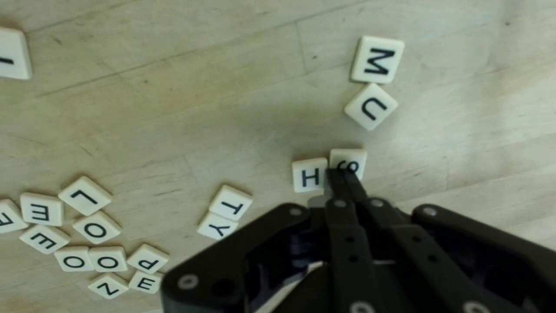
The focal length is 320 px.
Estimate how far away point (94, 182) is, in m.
0.16
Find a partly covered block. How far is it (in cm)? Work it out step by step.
Location: (349, 159)
Edge pixels: (329, 158), (365, 164)
Size in the image = √((365 − 329)² + (164 − 158)²) = 36 px
Real size ≈ 2.0 cm
Distance = focal length × real size ÷ size in the image = 320 × 2.0 ÷ 36 = 17.8 cm
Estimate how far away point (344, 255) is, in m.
0.09
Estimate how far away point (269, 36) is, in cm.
13.1
